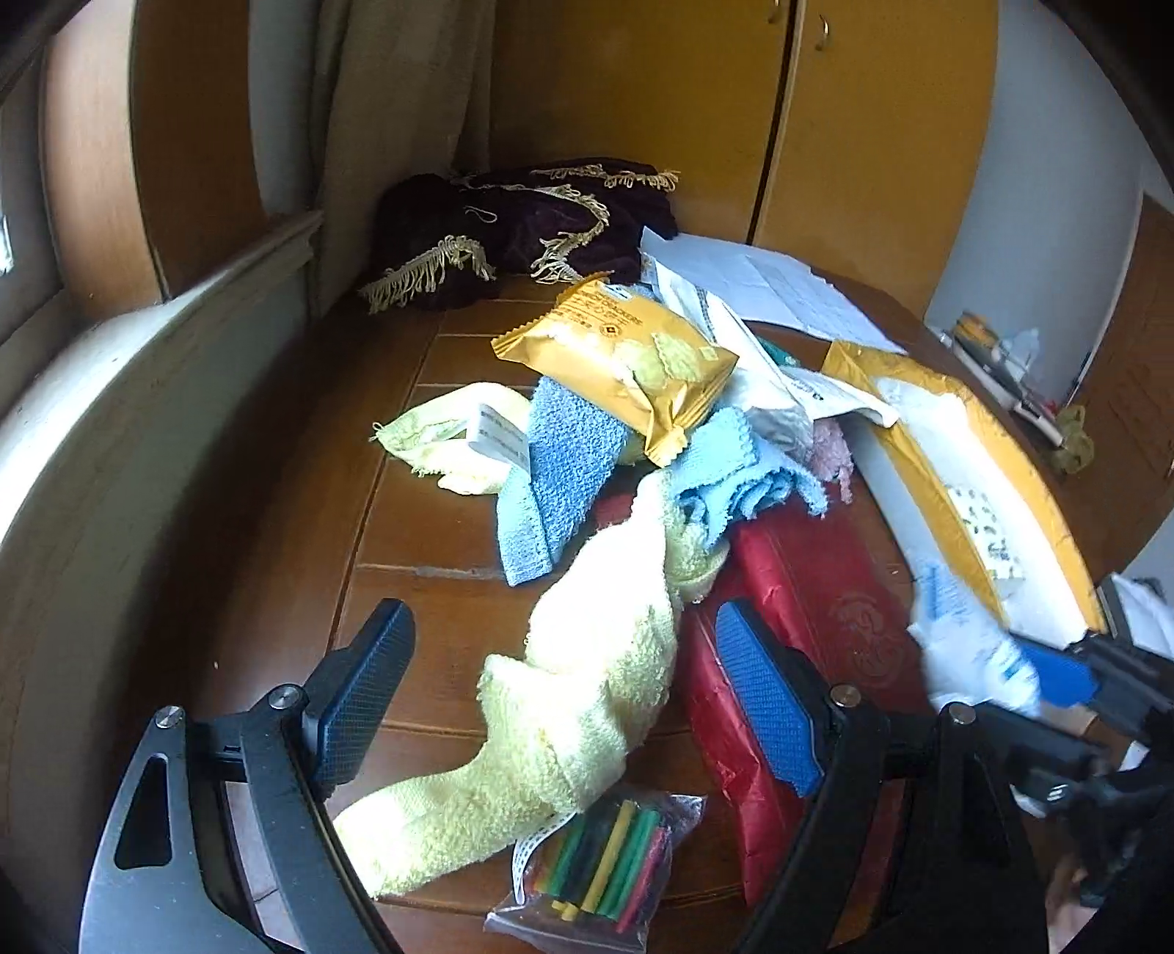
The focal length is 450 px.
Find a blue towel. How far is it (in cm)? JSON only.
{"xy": [577, 442], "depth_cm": 17.1}
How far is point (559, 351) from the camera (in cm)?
16.1
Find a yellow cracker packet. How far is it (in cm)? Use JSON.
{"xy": [613, 346], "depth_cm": 15.2}
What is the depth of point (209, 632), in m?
0.135
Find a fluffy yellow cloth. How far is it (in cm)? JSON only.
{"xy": [564, 710], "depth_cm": 9.3}
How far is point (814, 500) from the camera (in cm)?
13.2
